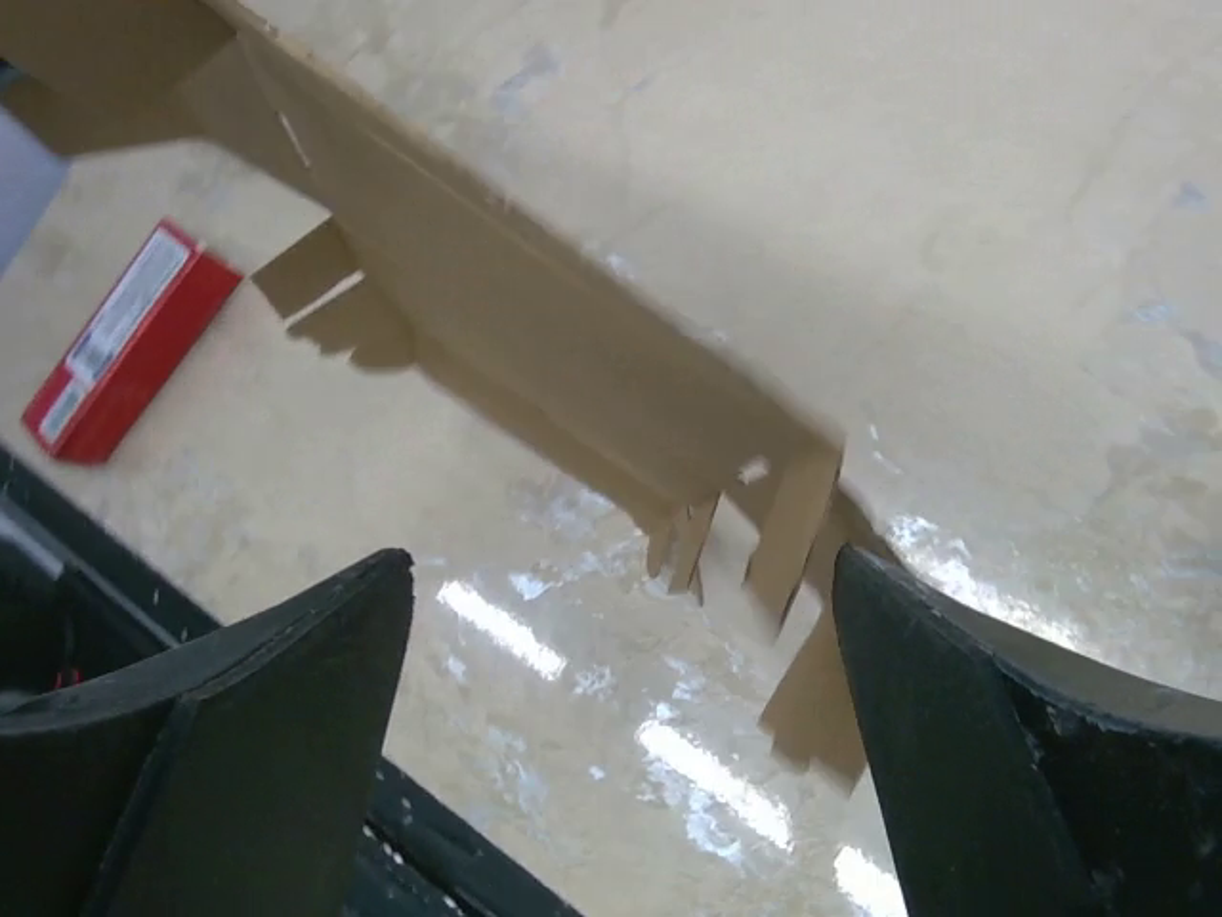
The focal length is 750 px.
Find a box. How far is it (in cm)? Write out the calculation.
Pixel: (172, 291)
Edges: (52, 455), (203, 246)
Span in the image = √((203 - 52)² + (455 - 246)²) = 258 px
Real span ≈ 18.4 cm
Distance from the camera = focal length · real span / span in the image = 750 · 18.4 / 258 = 53.5 cm
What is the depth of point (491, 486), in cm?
48.4
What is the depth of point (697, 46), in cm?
50.1
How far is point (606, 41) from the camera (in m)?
0.519
